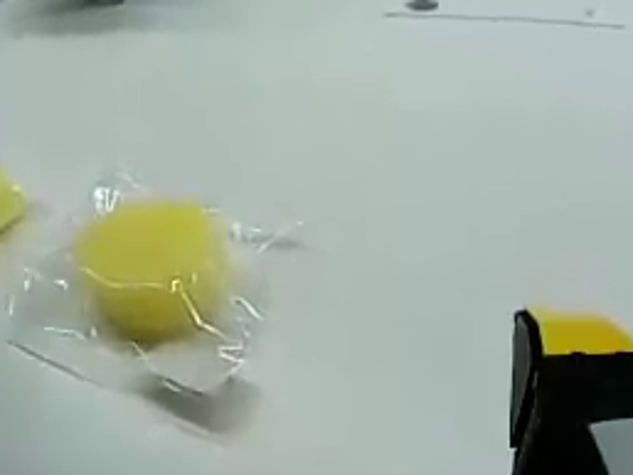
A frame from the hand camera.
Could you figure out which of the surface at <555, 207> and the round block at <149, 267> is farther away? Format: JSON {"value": "surface at <555, 207>"}
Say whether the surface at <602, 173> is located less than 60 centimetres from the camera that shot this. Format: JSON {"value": true}
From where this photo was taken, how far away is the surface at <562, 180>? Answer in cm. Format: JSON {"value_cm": 33.2}
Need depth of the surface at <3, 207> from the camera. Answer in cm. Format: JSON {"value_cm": 32.3}
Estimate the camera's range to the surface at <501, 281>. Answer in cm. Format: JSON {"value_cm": 28.2}
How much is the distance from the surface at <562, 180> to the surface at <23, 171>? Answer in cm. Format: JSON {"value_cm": 41.9}
